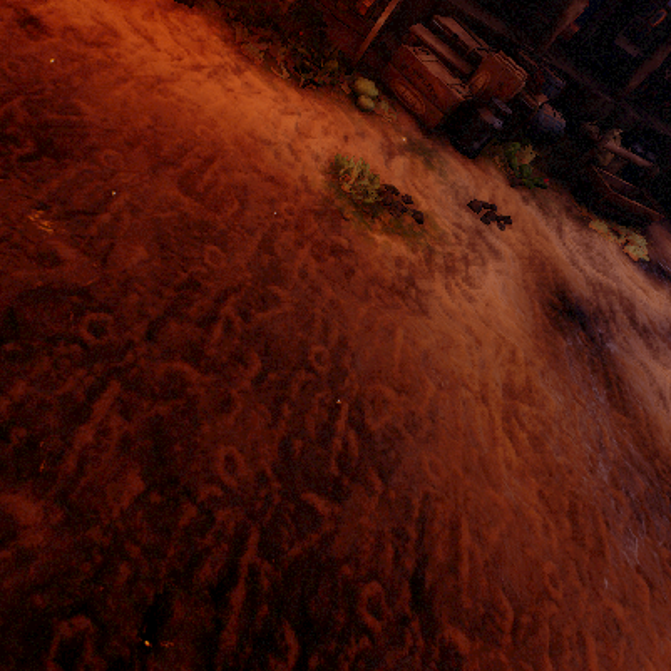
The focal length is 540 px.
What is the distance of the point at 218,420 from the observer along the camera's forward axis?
2930mm

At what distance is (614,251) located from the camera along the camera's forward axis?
8076mm

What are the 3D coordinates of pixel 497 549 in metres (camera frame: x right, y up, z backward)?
(0.99, -1.28, -3.53)

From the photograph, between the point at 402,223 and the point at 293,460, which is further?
the point at 402,223

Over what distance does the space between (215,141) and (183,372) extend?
2.27 metres

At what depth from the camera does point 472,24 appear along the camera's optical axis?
329 inches

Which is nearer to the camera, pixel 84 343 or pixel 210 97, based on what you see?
pixel 84 343

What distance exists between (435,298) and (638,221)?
19.8 ft

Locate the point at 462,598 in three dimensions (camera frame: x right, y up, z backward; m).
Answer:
(0.69, -1.40, -3.18)

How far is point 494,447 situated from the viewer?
159 inches

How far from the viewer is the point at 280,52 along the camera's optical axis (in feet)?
18.8

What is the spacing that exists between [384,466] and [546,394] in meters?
2.10

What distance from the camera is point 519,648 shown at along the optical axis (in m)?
3.22

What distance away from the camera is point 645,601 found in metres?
3.97

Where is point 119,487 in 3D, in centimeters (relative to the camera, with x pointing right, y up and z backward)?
(-97, -66, -248)

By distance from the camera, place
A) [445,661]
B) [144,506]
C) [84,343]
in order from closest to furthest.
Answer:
[144,506] → [84,343] → [445,661]

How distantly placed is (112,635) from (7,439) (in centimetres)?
89

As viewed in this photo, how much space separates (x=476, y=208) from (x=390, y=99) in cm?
191

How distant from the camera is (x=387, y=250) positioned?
4720 mm

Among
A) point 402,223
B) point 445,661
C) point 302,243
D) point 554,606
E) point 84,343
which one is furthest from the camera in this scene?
point 402,223

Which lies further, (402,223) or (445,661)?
(402,223)

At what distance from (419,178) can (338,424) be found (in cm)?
358

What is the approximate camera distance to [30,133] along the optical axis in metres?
3.27
